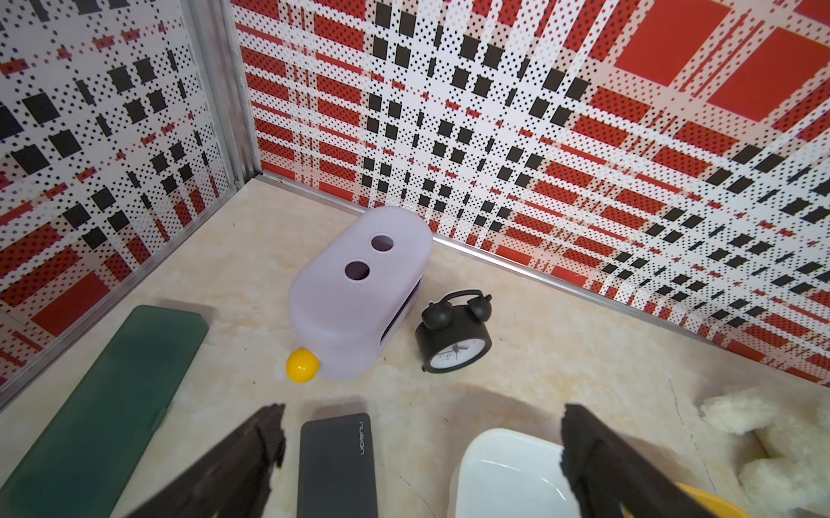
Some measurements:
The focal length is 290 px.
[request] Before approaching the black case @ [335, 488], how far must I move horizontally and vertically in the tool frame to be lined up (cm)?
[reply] Left by 7.6 cm and down by 20.9 cm.
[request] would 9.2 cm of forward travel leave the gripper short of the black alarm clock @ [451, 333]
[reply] Yes.
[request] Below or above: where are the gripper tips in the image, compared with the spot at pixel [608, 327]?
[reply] Below.
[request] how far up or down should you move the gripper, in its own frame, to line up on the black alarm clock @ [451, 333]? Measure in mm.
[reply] Down by 130 mm.
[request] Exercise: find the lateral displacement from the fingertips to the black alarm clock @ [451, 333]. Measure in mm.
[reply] Right by 35 mm.
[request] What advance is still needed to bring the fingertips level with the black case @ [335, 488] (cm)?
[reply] Roughly 8.5 cm.
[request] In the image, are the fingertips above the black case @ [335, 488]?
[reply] Yes.
